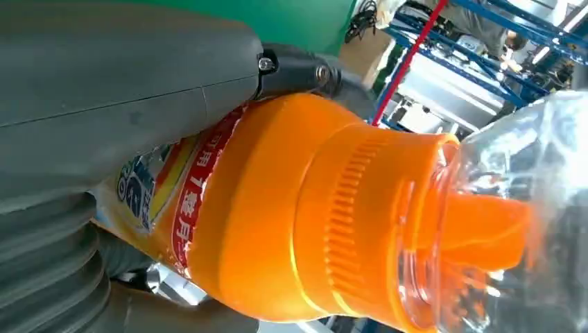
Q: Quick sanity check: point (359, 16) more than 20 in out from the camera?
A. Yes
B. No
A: A
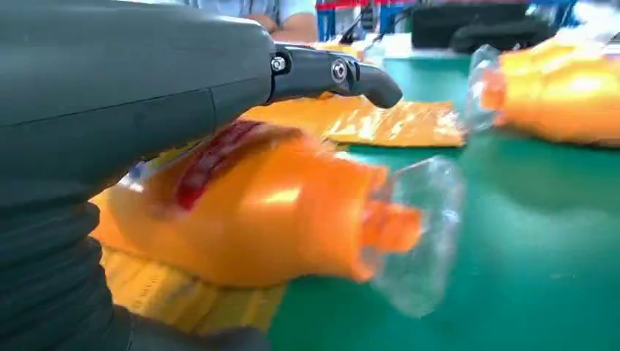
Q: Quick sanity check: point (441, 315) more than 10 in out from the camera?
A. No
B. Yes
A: A
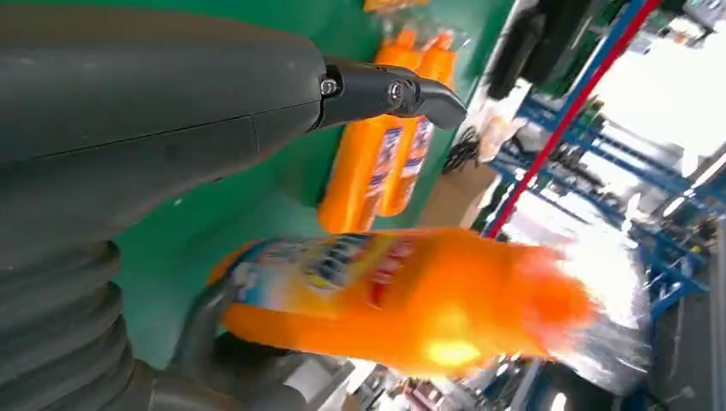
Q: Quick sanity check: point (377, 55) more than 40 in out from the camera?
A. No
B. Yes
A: A
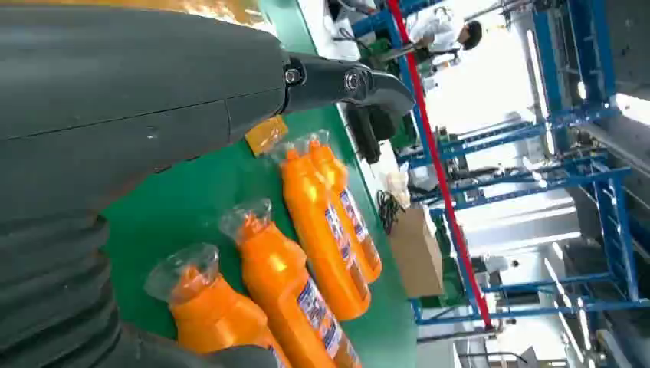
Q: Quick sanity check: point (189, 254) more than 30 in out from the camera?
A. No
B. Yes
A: A
